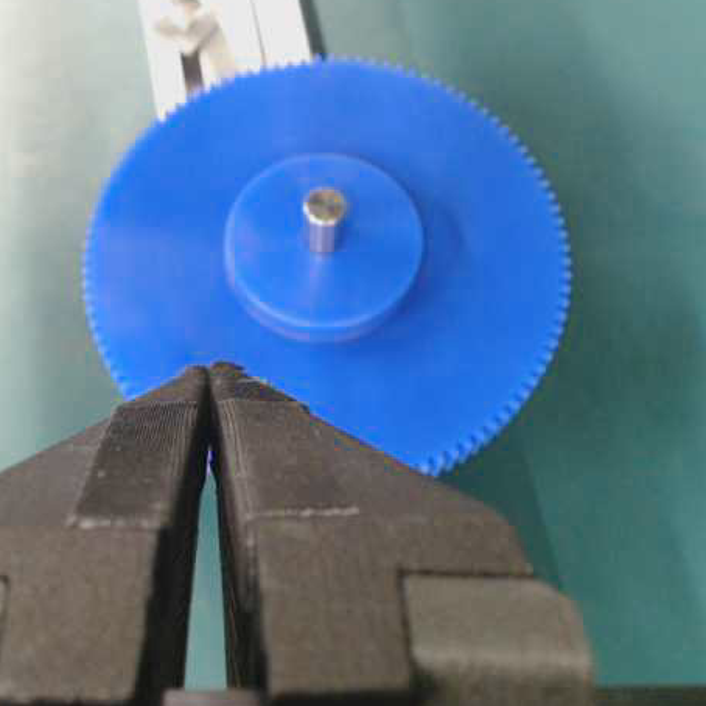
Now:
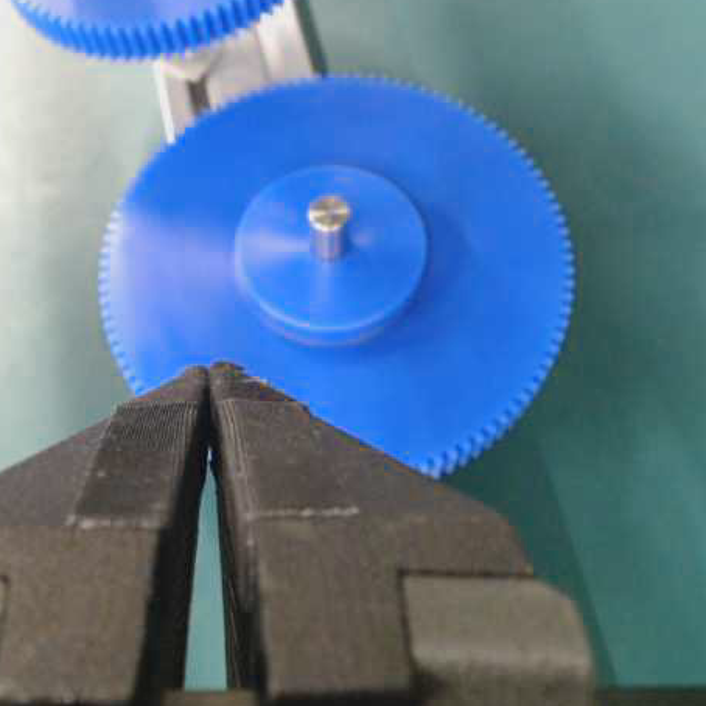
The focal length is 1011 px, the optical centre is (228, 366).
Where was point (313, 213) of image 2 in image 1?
[308, 205]
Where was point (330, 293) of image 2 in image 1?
[322, 288]
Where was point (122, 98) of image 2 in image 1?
[110, 67]
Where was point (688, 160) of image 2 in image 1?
[688, 161]
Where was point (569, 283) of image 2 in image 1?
[566, 288]
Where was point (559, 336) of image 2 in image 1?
[553, 343]
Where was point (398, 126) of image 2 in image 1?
[398, 115]
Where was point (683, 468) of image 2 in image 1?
[668, 478]
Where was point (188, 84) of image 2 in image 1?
[181, 57]
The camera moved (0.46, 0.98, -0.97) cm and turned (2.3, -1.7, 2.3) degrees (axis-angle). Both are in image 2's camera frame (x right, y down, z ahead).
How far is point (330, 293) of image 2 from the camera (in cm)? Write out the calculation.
Same point in image 1: (322, 288)
Lens distortion: small
With the camera's turn undone = (322, 288) rotated by (-2.3, 1.7, -2.3) degrees = (350, 324)
Disparity in y = 324 - 293 = 31 px
Pixels from centre = 324 - 366 = -42 px
Depth = (focal length * move down - pixels from centre * move ahead) / disparity = (1011 * 0.98 - (-42) * (-0.97)) / 31 = (990.78 - 40.74) / 31 = 950.04 / 31 = 30.6 cm
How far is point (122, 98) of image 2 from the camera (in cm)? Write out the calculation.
Same point in image 1: (110, 67)
Lens distortion: small
With the camera's turn undone = (110, 67) rotated by (-2.3, 1.7, -2.3) degrees = (131, 116)
Disparity in y = 116 - 98 = 18 px
Pixels from centre = 116 - 366 = -250 px
Depth = (focal length * move down - pixels from centre * move ahead) / disparity = (1011 * 0.98 - (-250) * (-0.97)) / 18 = (990.78 - 242.5) / 18 = 748.28 / 18 = 41.6 cm
